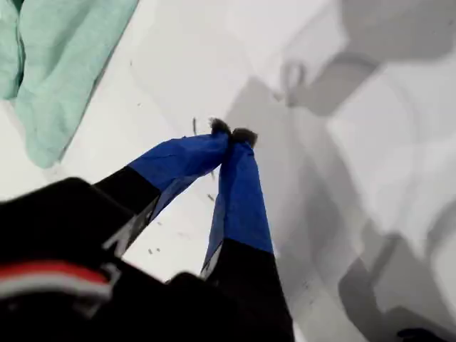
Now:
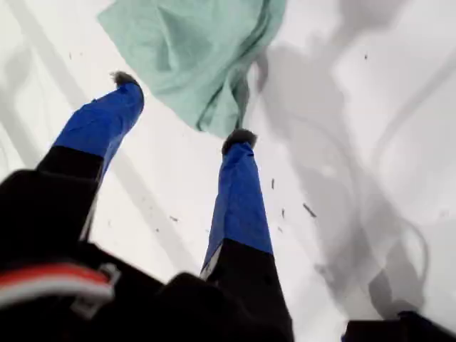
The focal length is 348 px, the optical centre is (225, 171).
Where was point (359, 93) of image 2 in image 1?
out of view
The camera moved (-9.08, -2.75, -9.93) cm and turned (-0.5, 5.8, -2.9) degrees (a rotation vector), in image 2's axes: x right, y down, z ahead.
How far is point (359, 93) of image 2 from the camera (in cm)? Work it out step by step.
Match in image 1: out of view, so can't triangulate
Depth by eye ≈ 24.9 cm
